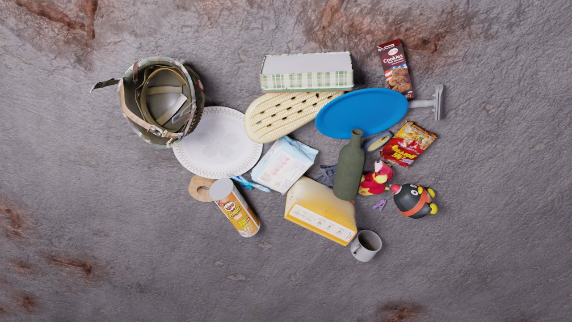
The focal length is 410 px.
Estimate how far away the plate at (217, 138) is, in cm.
111.6
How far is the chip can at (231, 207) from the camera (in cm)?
123.1
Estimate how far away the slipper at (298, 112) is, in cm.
100.0
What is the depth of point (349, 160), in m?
1.05
